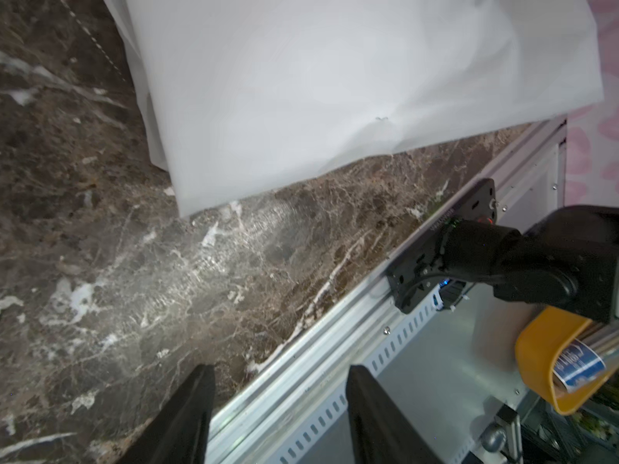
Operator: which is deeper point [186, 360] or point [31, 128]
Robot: point [186, 360]
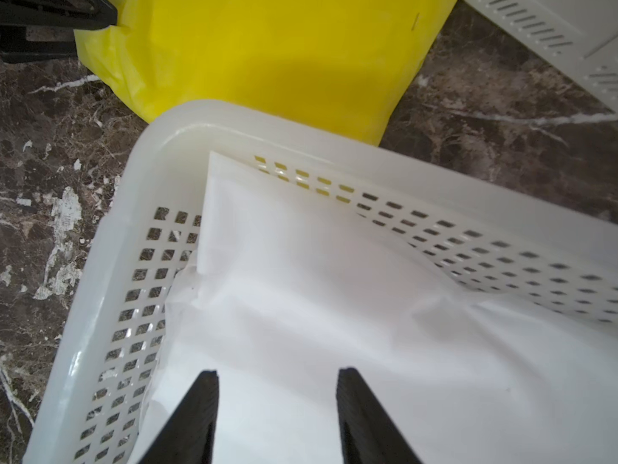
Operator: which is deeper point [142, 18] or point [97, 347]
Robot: point [142, 18]
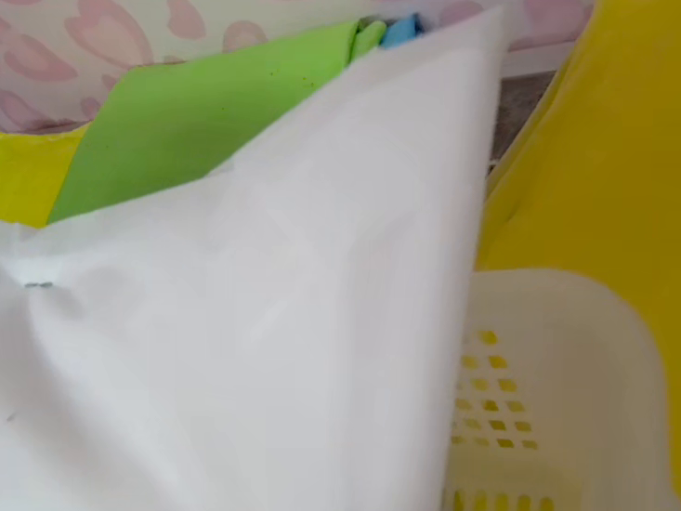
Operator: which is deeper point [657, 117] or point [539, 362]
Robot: point [657, 117]
